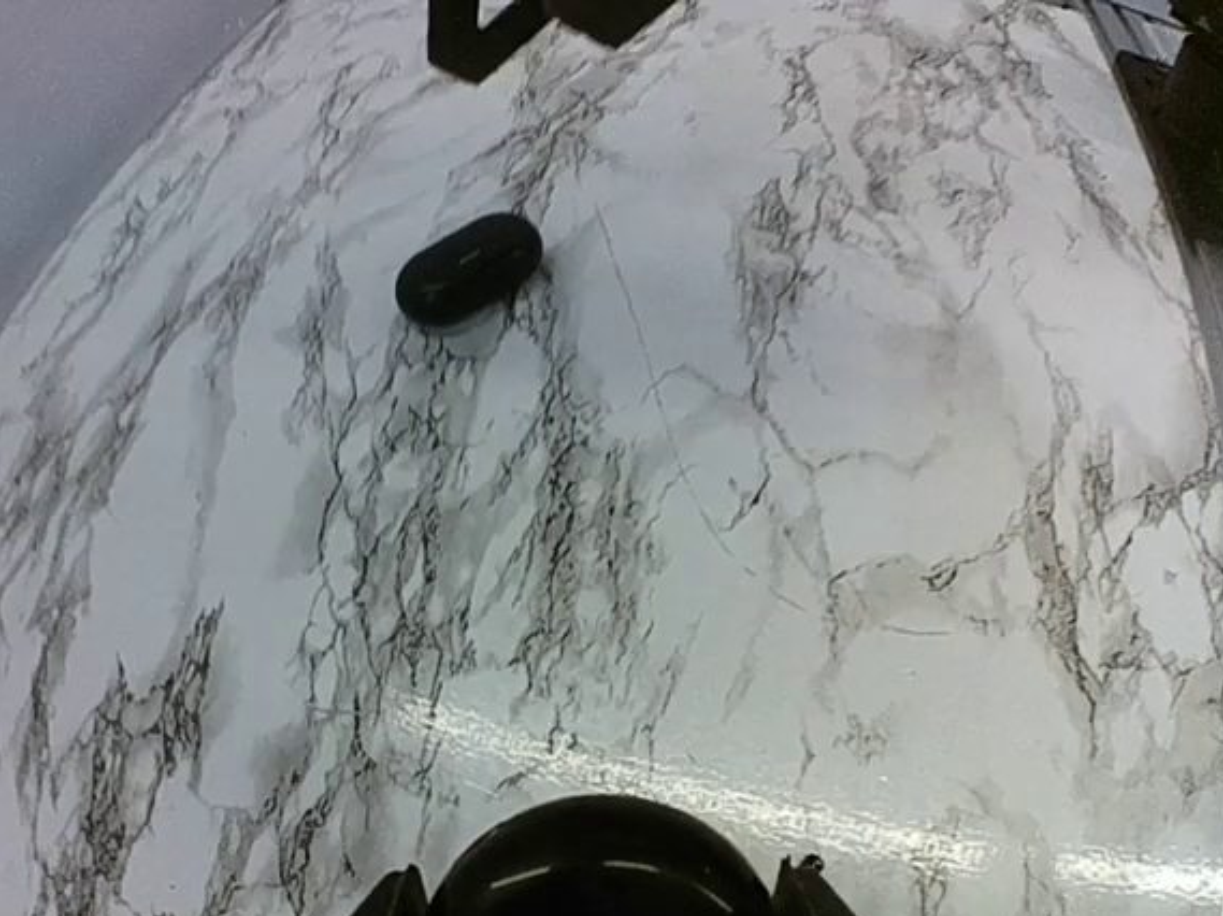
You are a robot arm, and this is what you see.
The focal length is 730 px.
Input: quick check: the glossy black round disc at (602, 914) or the larger black pebble at (486, 259) closer to cam?
Output: The glossy black round disc, it seems.
Input: Need to know how long the larger black pebble at (486, 259) is before moving on.
Output: That's around 66 mm.
